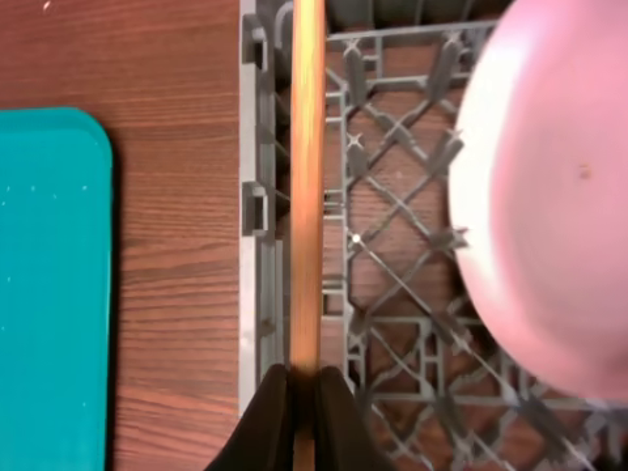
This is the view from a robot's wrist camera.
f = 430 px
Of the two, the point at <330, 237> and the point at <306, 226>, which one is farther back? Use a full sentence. Checking the point at <330, 237> against the point at <306, 226>, the farther from the camera turns out to be the point at <330, 237>.
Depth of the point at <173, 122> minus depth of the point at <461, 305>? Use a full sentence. Compared with the point at <461, 305>, the point at <173, 122> is farther from the lens by 5.9 cm.
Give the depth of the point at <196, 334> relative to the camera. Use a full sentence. The point at <196, 334> lies at roughly 33.1 cm from the camera.
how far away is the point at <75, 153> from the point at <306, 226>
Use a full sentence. The point at <306, 226> and the point at <75, 153> sit about 34.4 cm from each other.
